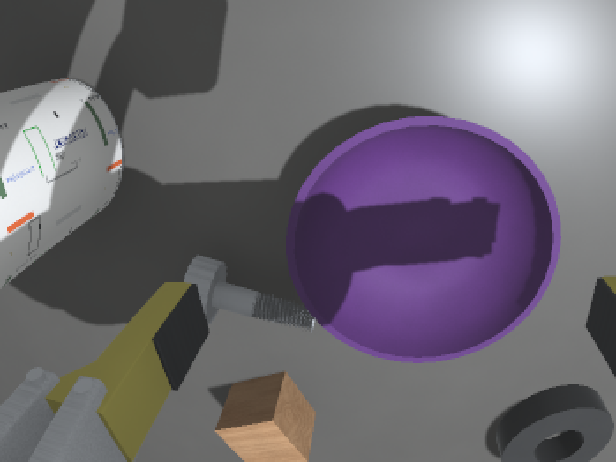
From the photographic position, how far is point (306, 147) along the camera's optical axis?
167mm

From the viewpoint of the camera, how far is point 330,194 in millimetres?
160

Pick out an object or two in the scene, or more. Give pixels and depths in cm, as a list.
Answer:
- bowl (422, 238): 17.1 cm
- block (267, 422): 18.9 cm
- bolt (240, 297): 18.1 cm

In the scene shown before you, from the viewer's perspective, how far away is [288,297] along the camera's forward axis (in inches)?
7.81

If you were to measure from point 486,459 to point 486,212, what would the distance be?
6.96 inches

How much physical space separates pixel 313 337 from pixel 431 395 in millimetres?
73

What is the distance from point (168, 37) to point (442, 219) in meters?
0.134

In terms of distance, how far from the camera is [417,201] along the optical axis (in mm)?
164

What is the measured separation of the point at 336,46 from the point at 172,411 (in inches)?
9.16

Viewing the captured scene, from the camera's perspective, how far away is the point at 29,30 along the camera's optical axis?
6.50 inches

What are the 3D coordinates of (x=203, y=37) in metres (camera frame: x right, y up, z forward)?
(-0.044, 0.075, 0.155)

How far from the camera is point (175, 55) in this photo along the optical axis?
0.525ft

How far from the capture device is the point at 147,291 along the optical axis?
213 millimetres

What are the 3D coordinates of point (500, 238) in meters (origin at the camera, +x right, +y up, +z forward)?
(0.077, -0.004, 0.161)

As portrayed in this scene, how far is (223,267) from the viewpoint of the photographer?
189 mm
